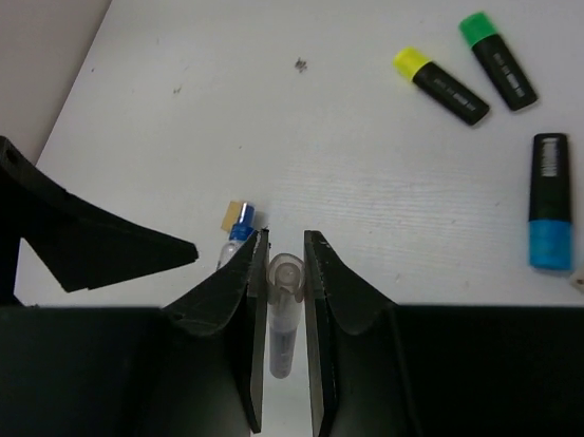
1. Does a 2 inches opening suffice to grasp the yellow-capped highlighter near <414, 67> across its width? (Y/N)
Y
